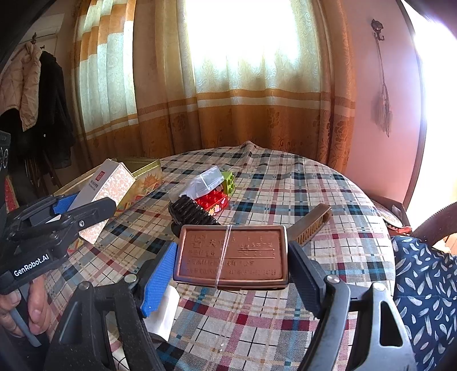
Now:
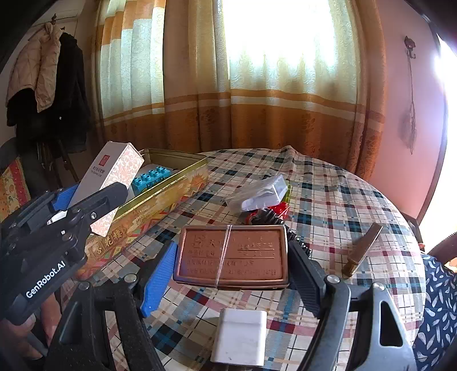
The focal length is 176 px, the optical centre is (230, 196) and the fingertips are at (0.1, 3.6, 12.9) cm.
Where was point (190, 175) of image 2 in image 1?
[143, 176]
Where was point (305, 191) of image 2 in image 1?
[254, 181]
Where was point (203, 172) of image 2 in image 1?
[156, 173]
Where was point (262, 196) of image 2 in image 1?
[193, 187]
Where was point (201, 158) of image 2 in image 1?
[155, 160]
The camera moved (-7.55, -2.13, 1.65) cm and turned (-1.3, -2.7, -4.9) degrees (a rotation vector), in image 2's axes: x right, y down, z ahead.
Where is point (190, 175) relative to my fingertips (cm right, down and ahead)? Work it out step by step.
Match in image 1: (143, 176)
Lens distortion: too large to triangulate
Depth: about 27.5 cm
Right of the camera: about -6.4 cm
Down from the camera: about -3.4 cm
Offset = (right, down, depth) - fingertips = (-6.4, -3.4, 27.5) - (0.1, 3.6, 12.9) = (-6.5, -7.0, 14.6) cm
Between the fingers? no
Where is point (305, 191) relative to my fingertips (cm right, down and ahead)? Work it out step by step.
Match in image 1: (254, 181)
Lens distortion: too large to triangulate
Depth: about 30.4 cm
Right of the camera: about 13.8 cm
Down from the camera: about -0.9 cm
Offset = (right, down, depth) - fingertips = (13.8, -0.9, 30.4) - (0.1, 3.6, 12.9) = (13.7, -4.5, 17.5) cm
Between the fingers? no
